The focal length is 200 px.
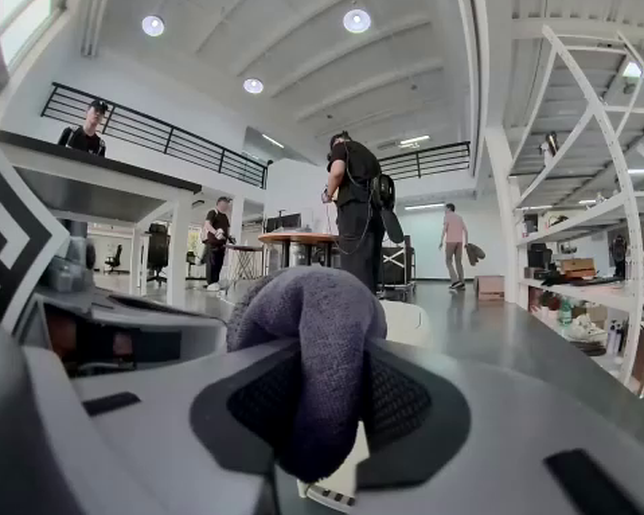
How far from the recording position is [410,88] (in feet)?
14.69

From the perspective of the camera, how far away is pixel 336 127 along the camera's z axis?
21.816 ft

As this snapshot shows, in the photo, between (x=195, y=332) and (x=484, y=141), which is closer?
(x=195, y=332)

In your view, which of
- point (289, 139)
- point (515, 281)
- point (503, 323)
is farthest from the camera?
point (289, 139)

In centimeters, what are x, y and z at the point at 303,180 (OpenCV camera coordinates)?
(-50.0, -198.5, 501.4)

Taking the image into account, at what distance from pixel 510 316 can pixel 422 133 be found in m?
7.42

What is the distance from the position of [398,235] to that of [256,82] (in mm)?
5408

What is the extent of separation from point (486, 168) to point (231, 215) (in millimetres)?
6157

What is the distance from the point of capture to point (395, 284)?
2827 mm

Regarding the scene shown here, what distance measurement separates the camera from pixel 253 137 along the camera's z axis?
599.9cm

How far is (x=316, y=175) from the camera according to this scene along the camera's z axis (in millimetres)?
4788

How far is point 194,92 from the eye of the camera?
4.08 meters

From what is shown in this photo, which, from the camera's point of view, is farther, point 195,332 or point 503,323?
point 503,323

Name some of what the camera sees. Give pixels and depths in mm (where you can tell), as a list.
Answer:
- cream trash bin (405, 319)
- person (355, 206): 1438 mm
- grey-purple cloth (308, 327)

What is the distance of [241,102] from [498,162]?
22.562 ft

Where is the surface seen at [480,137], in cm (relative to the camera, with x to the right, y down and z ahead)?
(259.5, -190.3, 242.6)

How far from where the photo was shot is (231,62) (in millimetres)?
3932

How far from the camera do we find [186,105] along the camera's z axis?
158.07 inches
